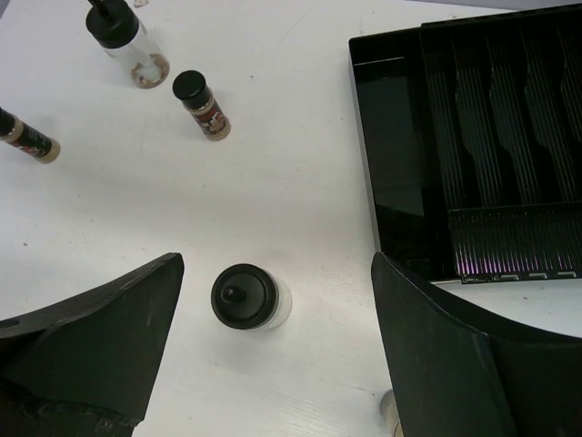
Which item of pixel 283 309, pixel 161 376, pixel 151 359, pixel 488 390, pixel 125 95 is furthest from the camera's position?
pixel 125 95

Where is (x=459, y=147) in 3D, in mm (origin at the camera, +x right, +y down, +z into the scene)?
(208, -94, 436)

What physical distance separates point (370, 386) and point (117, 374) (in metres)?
0.36

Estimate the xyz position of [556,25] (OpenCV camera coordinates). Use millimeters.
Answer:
(330, -246, 439)

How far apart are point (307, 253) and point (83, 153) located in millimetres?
377

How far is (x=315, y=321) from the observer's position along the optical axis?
422mm

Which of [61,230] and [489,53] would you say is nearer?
[489,53]

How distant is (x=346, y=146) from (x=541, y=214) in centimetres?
23.8

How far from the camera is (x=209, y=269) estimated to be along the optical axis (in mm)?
458

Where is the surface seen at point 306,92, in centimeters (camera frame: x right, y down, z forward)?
(2.1, -18.8, 50.8)

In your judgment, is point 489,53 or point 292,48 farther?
point 292,48

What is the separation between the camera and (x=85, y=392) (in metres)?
0.08

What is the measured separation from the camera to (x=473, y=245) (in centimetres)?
37.8

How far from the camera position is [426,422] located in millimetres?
92

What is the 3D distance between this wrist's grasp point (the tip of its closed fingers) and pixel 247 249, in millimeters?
313

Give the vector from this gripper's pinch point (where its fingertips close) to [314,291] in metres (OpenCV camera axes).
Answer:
(0.034, 0.065, 0.282)

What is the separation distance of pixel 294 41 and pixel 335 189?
0.25m

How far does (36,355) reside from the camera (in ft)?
0.22

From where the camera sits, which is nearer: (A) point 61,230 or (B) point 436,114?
(B) point 436,114

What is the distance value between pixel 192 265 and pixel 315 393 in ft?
0.71

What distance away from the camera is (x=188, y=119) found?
524 mm

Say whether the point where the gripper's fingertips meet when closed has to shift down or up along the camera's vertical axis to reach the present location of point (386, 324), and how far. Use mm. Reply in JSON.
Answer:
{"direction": "down", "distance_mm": 20}

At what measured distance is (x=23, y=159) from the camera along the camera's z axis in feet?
1.80

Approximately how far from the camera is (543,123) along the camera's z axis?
431mm

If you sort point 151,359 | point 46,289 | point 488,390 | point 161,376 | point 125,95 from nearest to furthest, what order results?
1. point 488,390
2. point 151,359
3. point 161,376
4. point 46,289
5. point 125,95

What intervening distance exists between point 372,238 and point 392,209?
44 mm

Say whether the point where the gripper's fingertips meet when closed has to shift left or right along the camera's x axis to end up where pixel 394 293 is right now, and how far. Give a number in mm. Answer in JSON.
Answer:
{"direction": "right", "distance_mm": 41}
